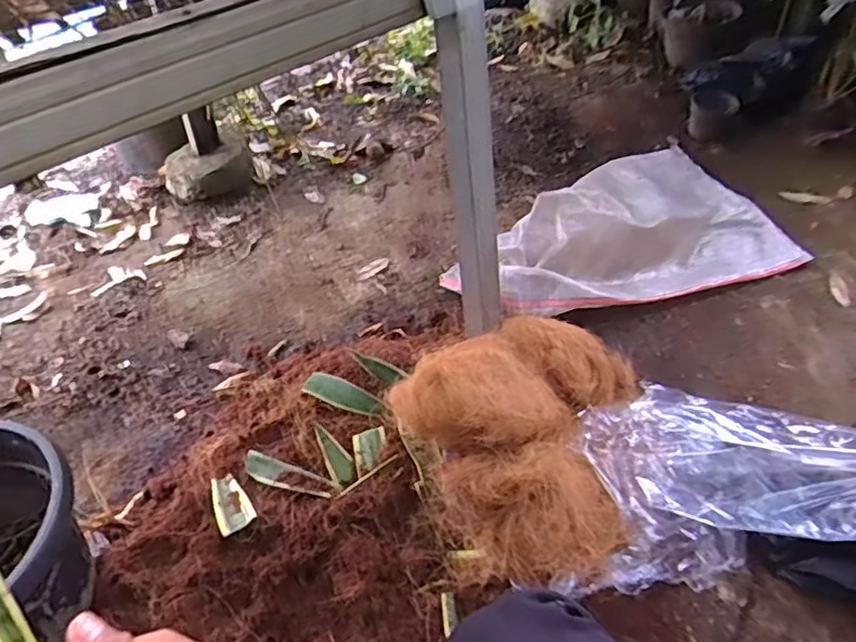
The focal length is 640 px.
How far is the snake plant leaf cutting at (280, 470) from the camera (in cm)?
101.1
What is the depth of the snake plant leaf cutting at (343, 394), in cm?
111.1
